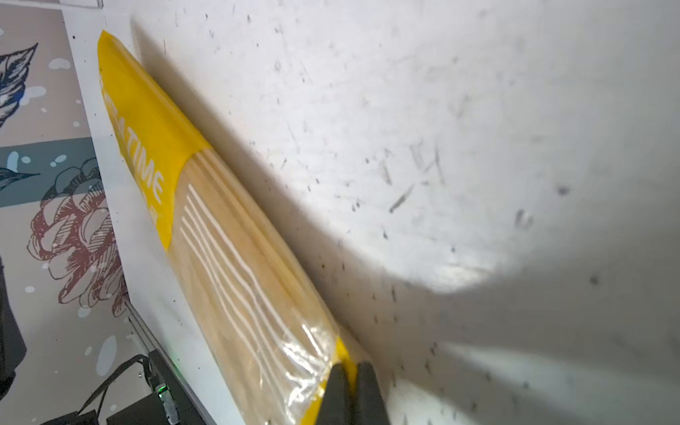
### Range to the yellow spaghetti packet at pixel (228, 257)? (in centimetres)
13.4 centimetres

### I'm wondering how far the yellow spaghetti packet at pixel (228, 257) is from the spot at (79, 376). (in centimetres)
68.0 centimetres

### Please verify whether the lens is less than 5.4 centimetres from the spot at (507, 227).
No

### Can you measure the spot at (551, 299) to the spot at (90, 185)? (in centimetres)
70.7 centimetres

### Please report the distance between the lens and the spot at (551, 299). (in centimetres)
6.7 centimetres

